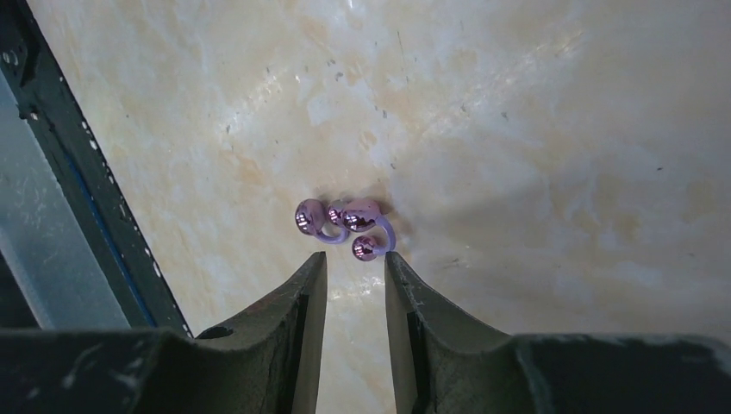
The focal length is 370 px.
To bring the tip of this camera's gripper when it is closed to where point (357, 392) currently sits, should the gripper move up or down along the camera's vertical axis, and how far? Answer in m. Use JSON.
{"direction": "down", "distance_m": 0.090}

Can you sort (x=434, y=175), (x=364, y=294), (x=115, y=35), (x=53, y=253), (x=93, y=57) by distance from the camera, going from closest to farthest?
(x=434, y=175) < (x=364, y=294) < (x=115, y=35) < (x=93, y=57) < (x=53, y=253)

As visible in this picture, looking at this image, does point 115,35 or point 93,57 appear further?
point 93,57

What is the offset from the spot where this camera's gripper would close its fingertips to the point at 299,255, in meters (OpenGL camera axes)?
(-0.034, -0.006, -0.068)

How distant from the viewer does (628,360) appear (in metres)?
0.03

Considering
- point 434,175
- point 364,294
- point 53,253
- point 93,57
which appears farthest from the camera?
point 53,253

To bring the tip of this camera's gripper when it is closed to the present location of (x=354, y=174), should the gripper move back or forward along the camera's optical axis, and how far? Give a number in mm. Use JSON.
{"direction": "forward", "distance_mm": 27}

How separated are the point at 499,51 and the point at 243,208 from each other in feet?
0.56

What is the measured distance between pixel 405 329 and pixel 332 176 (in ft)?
0.37

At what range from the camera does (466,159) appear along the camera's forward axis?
143 millimetres

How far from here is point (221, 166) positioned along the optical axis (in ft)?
0.77

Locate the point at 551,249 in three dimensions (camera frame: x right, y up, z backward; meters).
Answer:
(0.068, -0.015, -0.135)

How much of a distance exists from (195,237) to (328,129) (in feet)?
0.53

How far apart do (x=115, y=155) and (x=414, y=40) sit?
0.29 meters

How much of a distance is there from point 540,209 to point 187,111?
0.21 metres

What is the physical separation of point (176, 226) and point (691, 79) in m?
0.31

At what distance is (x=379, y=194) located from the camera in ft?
0.56

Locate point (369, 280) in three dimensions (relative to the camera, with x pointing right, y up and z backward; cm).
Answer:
(0.2, -3.6, -19.1)

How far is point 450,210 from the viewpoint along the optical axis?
154 mm

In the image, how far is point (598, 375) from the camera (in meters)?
0.03

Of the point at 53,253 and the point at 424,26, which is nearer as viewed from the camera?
the point at 424,26

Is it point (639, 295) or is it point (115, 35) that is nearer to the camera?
point (639, 295)

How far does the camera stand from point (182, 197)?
10.70 inches

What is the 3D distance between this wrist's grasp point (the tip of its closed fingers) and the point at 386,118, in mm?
61

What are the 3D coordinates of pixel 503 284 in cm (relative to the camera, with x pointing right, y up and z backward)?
(5.6, -3.0, -15.0)

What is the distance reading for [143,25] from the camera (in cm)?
23.6

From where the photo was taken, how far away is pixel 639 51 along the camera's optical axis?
0.10 meters
